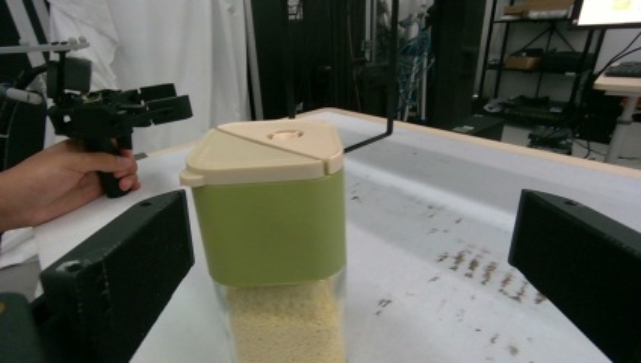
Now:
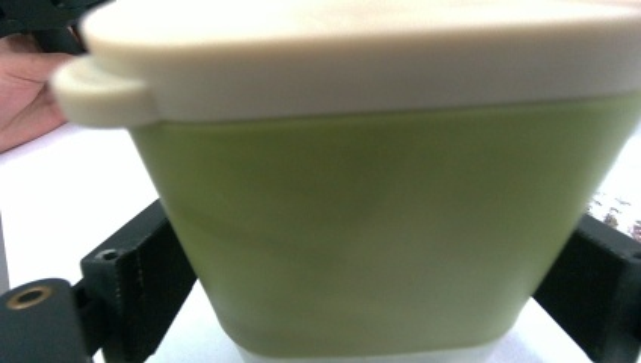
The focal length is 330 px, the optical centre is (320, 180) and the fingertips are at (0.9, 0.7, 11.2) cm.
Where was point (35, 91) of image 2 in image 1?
[77, 179]
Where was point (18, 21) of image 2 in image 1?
[81, 133]
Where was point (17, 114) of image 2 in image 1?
[61, 195]
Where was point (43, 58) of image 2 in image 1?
[89, 156]
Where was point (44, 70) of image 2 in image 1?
[89, 164]
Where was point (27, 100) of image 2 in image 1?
[71, 185]
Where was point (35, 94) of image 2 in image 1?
[77, 181]
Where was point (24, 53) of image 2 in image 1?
[77, 153]
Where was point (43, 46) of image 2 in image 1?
[89, 147]
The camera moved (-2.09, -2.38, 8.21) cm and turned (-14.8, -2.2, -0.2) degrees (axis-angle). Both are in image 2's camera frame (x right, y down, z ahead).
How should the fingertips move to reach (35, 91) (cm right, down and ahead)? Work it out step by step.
In image 1: (77, 179)
Lens distortion: small
With the camera's turn undone = (77, 179) rotated by (14.8, 2.2, 0.2) degrees = (88, 92)
Parallax in x = 88 - 35 = 53 px
Pixels from centre = 88 - 320 = -232 px
Depth = (focal length * move right - pixels from centre * move ahead) / parallax = (330 * (-2.09) - (-232) * 8.21) / 53 = (-689.7 - (-1904.72)) / 53 = 1215.02 / 53 = 22.9 cm
Right of the camera ~ -20.0 cm
Down from the camera ~ -6.2 cm
From the fingertips = (right, down, depth) - fingertips = (-20.0, -6.2, 22.9) - (0.9, 0.7, 11.2) = (-20.9, -6.9, 11.7) cm
If I closed now, would that point be between the fingertips? no
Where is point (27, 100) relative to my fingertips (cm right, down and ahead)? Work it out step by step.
In image 1: (71, 185)
Lens distortion: small
With the camera's turn undone = (71, 185) rotated by (14.8, 2.2, 0.2) degrees = (83, 98)
Parallax in x = 83 - 27 = 56 px
Pixels from centre = 83 - 320 = -237 px
Depth = (focal length * move right - pixels from centre * move ahead) / parallax = (330 * (-2.09) - (-237) * 8.21) / 56 = (-689.7 - (-1945.77)) / 56 = 1256.07 / 56 = 22.4 cm
Right of the camera ~ -20.1 cm
Down from the camera ~ -5.5 cm
From the fingertips = (right, down, depth) - fingertips = (-20.1, -5.5, 22.4) - (0.9, 0.7, 11.2) = (-21.0, -6.2, 11.2) cm
If I closed now, would that point be between the fingertips? no
